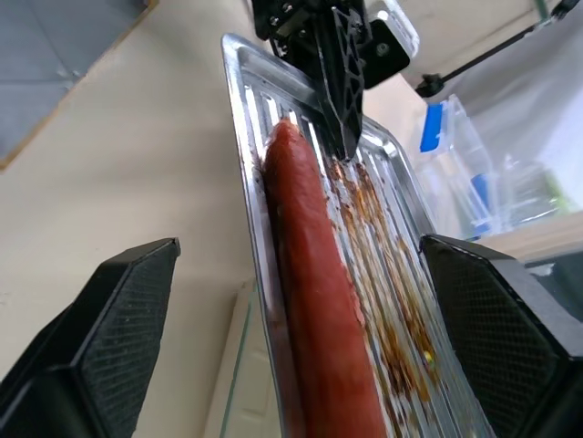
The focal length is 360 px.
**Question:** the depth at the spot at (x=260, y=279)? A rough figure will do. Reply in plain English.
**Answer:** I'd say 0.10 metres.

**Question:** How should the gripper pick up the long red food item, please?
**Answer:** Gently, with a light squeeze around its middle.

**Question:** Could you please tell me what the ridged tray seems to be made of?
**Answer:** The ridged tray seems to be made of shiny metal.

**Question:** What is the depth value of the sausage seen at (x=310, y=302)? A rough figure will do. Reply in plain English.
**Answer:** It's about 0.09 metres away.

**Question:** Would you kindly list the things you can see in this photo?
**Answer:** I can see a red sausage, a ridged tray with brown stains, black grippers, and a clear plastic container with blue clips.

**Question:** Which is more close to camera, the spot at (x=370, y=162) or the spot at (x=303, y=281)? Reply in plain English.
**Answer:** The spot at (x=303, y=281) is nearer the lens.

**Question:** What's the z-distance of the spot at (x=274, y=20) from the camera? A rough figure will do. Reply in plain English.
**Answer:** I'd estimate 0.19 metres.

